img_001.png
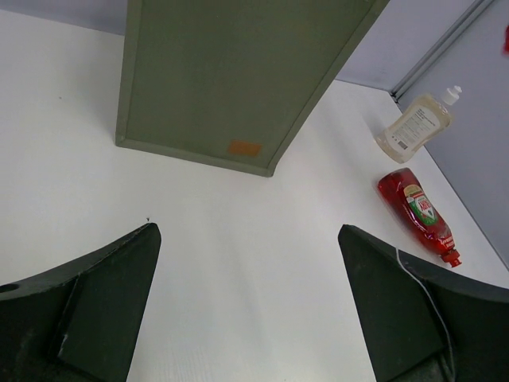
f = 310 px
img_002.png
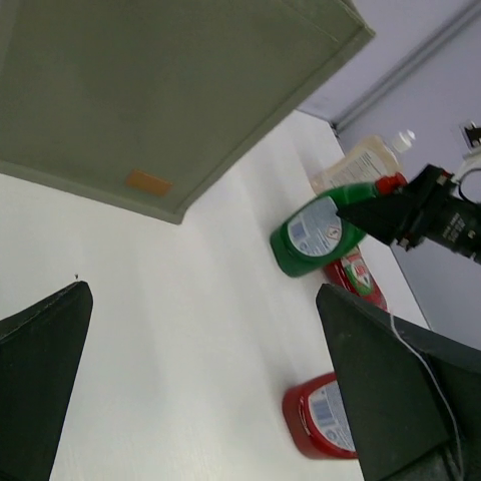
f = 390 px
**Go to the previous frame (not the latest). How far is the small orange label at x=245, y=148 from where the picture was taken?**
It's roughly 0.473 meters from the lens.

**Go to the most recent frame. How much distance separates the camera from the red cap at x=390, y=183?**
0.452 meters from the camera.

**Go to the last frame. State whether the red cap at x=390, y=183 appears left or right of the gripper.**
Should be right.

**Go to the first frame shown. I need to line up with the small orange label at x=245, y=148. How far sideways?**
Roughly 0.016 meters left.

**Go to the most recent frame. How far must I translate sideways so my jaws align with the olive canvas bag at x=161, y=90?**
0.044 meters left, approximately.

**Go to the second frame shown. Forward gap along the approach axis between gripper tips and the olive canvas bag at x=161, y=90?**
0.244 meters ahead.

